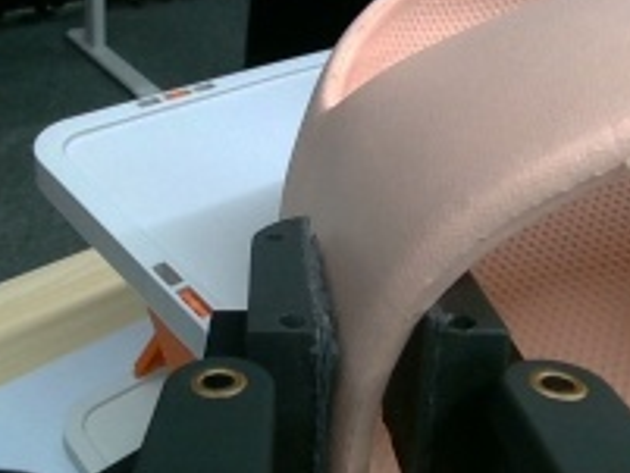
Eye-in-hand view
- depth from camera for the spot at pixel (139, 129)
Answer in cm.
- 25 centimetres
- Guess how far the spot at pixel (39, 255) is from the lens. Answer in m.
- 1.39 metres
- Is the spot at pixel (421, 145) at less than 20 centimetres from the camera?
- yep
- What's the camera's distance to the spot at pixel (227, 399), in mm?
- 69 millimetres
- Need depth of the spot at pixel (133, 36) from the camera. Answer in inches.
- 89 inches
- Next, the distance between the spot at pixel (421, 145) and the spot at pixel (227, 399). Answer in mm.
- 41 millimetres
